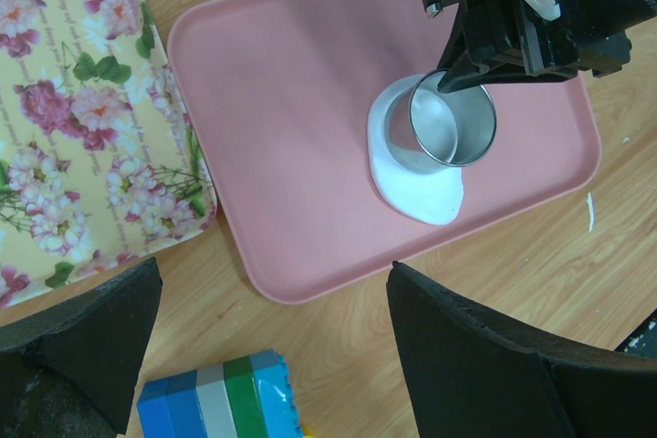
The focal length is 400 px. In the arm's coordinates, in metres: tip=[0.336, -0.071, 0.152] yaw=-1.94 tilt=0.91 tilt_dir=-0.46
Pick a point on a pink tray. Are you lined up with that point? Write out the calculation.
Pink tray: at (285, 64)
Spot straight below the gripper: (251, 248)
Error right in the picture ≈ 0.023 m
Error up in the picture ≈ 0.135 m
Picture right, in the arm's axes = (cos(yaw), sin(yaw)) = (cos(-1.94), sin(-1.94)) = (-0.361, -0.933)
Picture up, in the arm's axes = (-sin(yaw), cos(yaw)) = (0.933, -0.361)
Move = error right × picture right + error up × picture up = 0.023 × (-0.361, -0.933) + 0.135 × (0.933, -0.361) = (0.118, -0.070) m
Goal = tip + move = (0.336, -0.071) + (0.118, -0.070) = (0.454, -0.141) m
Distance to move = √(0.118² + (-0.070)²) = 0.137 m
Lined up (within 0.02 m)? 0.137 ≥ 0.02, so no
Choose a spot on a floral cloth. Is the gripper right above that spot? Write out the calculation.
Floral cloth: at (48, 180)
Spot straight below the gripper: (251, 248)
Error right in the picture ≈ -0.139 m
Error up in the picture ≈ 0.046 m
Picture right, in the arm's axes = (cos(yaw), sin(yaw)) = (cos(-1.94), sin(-1.94)) = (-0.361, -0.933)
Picture up, in the arm's axes = (-sin(yaw), cos(yaw)) = (0.933, -0.361)
Move = error right × picture right + error up × picture up = -0.139 × (-0.361, -0.933) + 0.046 × (0.933, -0.361) = (0.093, 0.113) m
Goal = tip + move = (0.336, -0.071) + (0.093, 0.113) = (0.429, 0.042) m
Distance to move = √(0.093² + 0.113²) = 0.146 m
Lined up (within 0.02 m)? 0.146 ≥ 0.02, so no
